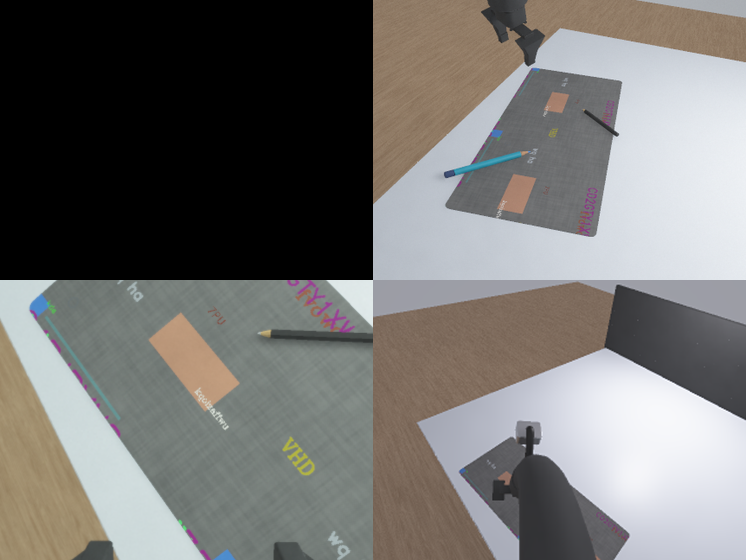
**Question:** How far does the surface at (x=192, y=359) lie from the point of view of this shot? In centimeters, please. Roughly is fine. Digits only.
**Answer:** 30

**Question:** distance from the pencil @ (x=335, y=336) to the surface at (x=359, y=313)? In centimeters, please. Roughly is fine. Digits only.
**Answer:** 3

**Question:** Quick one: depth of the pencil @ (x=335, y=336)? In centimeters, please. Roughly is fine. Digits only.
**Answer:** 27

**Question:** Estimate depth: the surface at (x=365, y=514). In centimeters, please. Roughly is fine. Digits only.
**Answer:** 26

**Question:** Distance of the surface at (x=322, y=393) relative to the surface at (x=323, y=545)? In centimeters, please. Roughly is fine. Digits only.
**Answer:** 11

**Question:** In this picture, how far from the camera is the surface at (x=359, y=313)? In centimeters, please. Roughly is fine. Digits only.
**Answer:** 28

